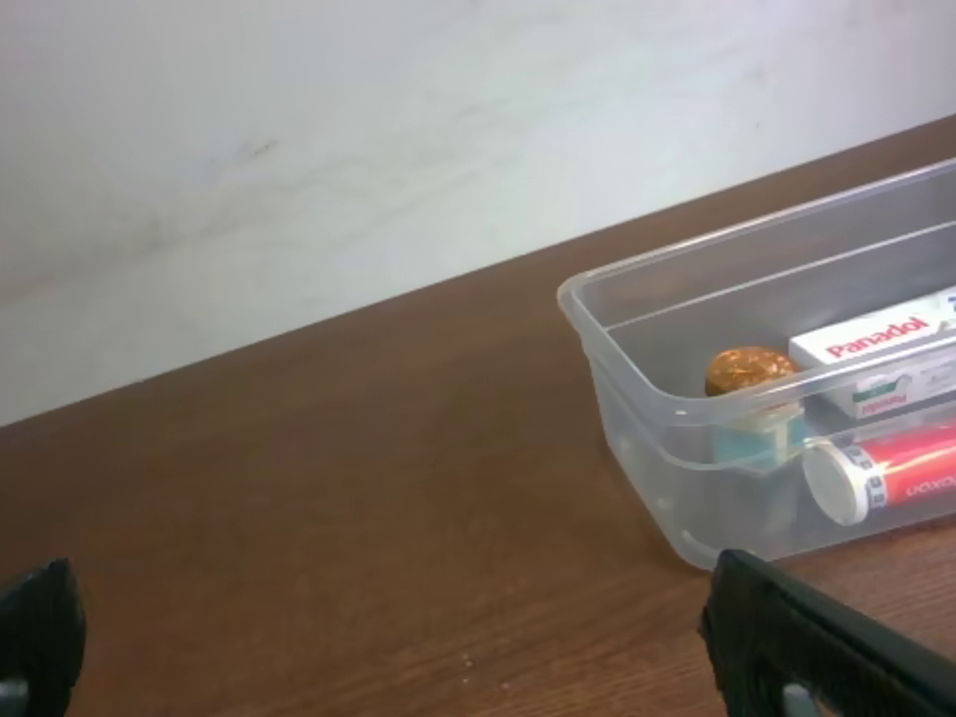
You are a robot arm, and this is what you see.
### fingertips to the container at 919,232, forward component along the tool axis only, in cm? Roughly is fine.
Around 27 centimetres.

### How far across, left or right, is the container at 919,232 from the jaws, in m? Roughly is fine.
0.28 metres right.

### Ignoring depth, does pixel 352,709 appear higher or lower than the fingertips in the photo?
Lower.

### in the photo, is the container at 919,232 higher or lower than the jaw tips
Higher.

